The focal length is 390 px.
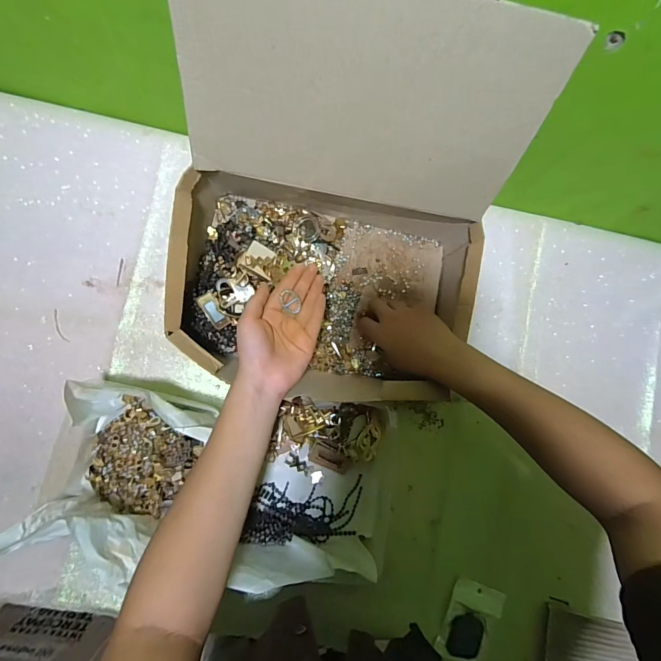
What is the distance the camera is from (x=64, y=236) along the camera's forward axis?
1.645 ft

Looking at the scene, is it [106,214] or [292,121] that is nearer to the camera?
[292,121]

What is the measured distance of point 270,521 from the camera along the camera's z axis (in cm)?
47.1

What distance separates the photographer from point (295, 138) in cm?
37.6

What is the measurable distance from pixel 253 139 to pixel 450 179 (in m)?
0.201

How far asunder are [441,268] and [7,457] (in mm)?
589

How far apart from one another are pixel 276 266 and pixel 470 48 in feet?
0.912

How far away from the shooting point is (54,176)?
502 millimetres

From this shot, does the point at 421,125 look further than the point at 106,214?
No

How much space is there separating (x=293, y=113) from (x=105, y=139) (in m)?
0.302

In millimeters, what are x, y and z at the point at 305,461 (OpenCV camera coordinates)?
(-31, 167, 500)

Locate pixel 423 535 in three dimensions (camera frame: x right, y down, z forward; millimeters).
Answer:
(120, 263, 503)

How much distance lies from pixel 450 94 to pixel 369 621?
1.957ft

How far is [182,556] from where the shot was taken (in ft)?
1.012

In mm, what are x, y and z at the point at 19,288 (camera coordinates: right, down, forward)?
(-392, -54, 496)

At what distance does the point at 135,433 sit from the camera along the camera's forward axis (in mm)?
457

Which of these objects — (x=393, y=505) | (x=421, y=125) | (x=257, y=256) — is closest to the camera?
(x=421, y=125)

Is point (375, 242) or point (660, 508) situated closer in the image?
point (660, 508)

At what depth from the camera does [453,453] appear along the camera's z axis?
20.18 inches

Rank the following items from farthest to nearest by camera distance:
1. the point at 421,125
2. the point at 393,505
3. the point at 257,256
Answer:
the point at 393,505 > the point at 257,256 > the point at 421,125

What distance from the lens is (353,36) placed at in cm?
29.5

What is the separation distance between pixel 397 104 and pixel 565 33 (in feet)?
0.421

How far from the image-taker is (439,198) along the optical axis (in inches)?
16.01
